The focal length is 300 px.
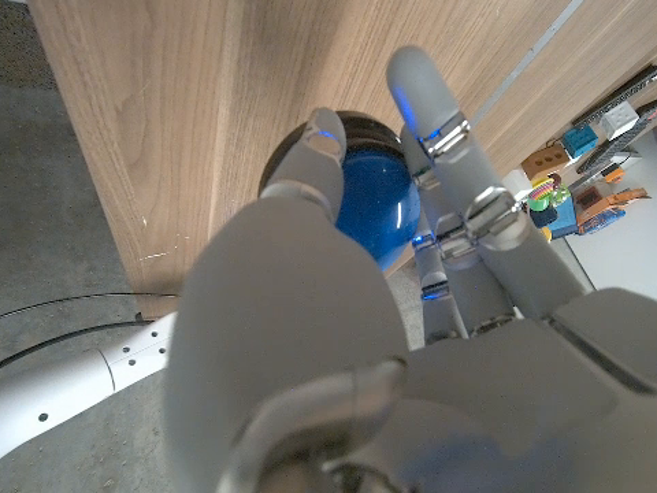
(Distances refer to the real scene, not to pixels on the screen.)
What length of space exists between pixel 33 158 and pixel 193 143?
1021 mm

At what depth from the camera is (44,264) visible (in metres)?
0.901

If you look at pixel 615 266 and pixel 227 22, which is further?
pixel 615 266

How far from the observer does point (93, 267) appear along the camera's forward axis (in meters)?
0.937

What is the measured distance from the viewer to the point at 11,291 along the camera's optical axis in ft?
2.802

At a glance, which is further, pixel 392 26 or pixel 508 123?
pixel 508 123

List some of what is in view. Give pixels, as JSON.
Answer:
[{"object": "button", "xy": [374, 199]}]

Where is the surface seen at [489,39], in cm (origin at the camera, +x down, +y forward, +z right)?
(-21.1, 32.9, 18.0)

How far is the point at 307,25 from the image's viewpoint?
26.0 centimetres

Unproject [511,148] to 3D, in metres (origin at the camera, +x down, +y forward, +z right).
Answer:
(-0.174, 0.559, 0.355)

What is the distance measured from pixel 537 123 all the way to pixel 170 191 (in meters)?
0.588

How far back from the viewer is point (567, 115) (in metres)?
0.528

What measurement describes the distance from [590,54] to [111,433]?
3.873 ft

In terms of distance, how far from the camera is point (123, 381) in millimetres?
449

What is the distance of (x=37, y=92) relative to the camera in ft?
3.659

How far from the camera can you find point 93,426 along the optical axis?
779mm

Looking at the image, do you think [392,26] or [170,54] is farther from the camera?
[392,26]

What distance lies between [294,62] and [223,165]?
0.135m
